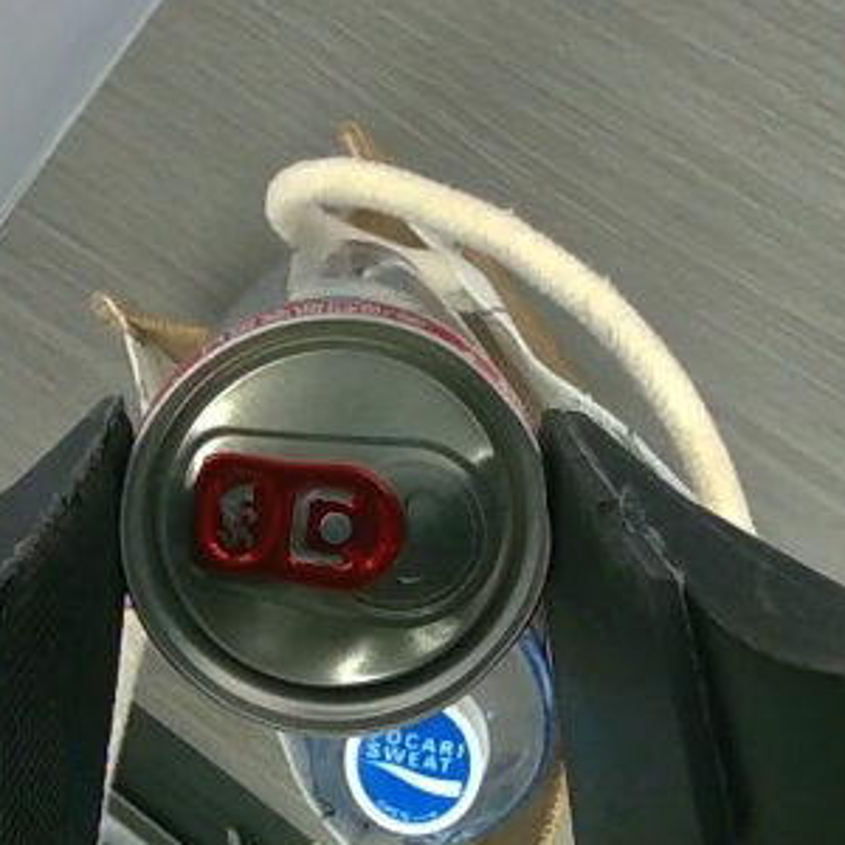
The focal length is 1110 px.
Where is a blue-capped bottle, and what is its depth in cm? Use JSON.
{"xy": [446, 775], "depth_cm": 23.2}
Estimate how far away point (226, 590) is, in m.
0.128
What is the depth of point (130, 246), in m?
0.477
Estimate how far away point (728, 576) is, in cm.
9.0
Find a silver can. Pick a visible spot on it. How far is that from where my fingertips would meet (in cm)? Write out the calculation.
Where the fingertips would meet: at (352, 432), depth ≈ 14.9 cm
Silver can: at (333, 488), depth ≈ 12.9 cm
Ahead = object depth − fingertip depth = 12.9 − 14.9 = -2.0 cm
Right of the fingertips ≈ -0.2 cm
Down from the fingertips ≈ 0.4 cm
Total distance = √(ahead² + right² + down²) = √((-2.0)² + (-0.2)² + 0.4²) = 2.0 cm
